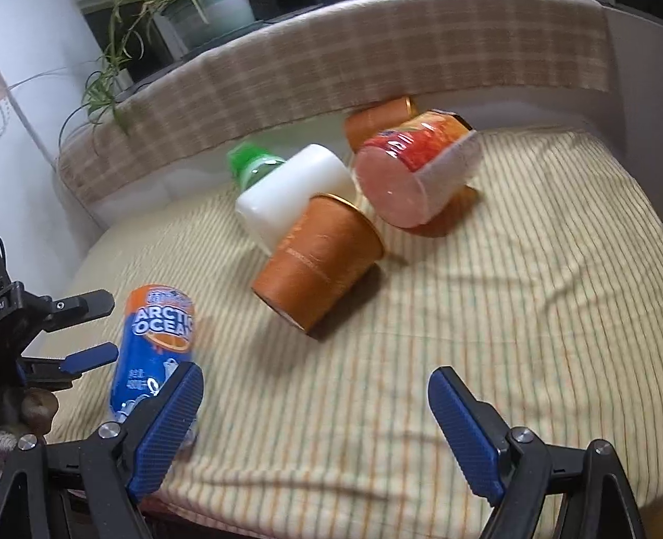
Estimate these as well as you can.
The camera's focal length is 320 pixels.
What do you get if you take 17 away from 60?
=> It's 43.
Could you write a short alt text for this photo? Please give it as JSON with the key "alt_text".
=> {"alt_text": "Cups and drink containers lying on a striped cloth, with black and blue gripper jaws in the foreground"}
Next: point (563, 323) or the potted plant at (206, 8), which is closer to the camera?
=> point (563, 323)
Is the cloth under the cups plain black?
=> No, it is a pale cloth with stripes.
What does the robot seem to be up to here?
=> It seems to be getting ready to pick up or sort the cups and drink containers on the striped cloth.
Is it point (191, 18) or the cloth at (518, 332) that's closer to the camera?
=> the cloth at (518, 332)
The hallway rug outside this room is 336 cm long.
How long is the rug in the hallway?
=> The hallway rug is 336 cm long.
